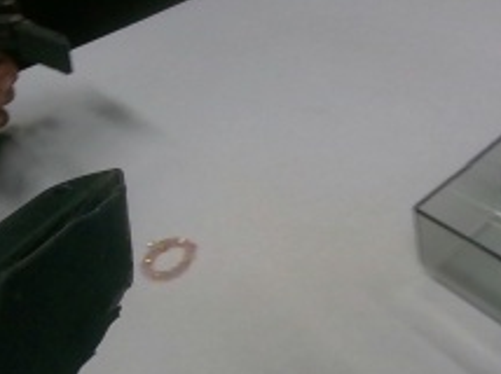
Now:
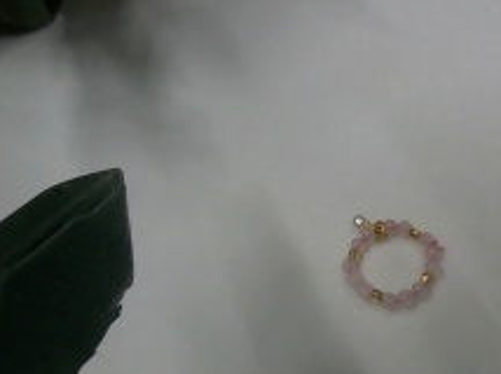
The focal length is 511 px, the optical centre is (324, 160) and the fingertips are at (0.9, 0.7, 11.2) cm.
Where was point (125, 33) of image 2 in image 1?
[3, 176]
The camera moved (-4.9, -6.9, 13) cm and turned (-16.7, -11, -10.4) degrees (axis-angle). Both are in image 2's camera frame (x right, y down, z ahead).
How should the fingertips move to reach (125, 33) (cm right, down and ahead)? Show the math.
Same point in image 1: (3, 176)
Lens distortion: small
With the camera's turn undone = (3, 176) rotated by (16.7, 11, 10.4) degrees = (130, -18)
Parallax in y = -18 - 33 = -51 px
Pixels from centre = -18 - 160 = -178 px
Depth = (focal length * move down - pixels from centre * move ahead) / parallax = (511 * (-6.9) - (-178) * 13) / (-51) = (-3525.9 - (-2314)) / (-51) = -1211.9 / (-51) = 23.8 cm
Right of the camera = (x - centre x) * depth / focal length = (125 - 324) * 23.8 / 511 = -9.3 cm
Down from the camera = (y - centre y) * depth / focal length = (33 - 160) * 23.8 / 511 = -5.9 cm
From the fingertips = (right, down, depth) - fingertips = (-9.3, -5.9, 23.8) - (0.9, 0.7, 11.2) = (-10.2, -6.6, 12.6) cm
If I closed now, would that point be between the fingertips? no
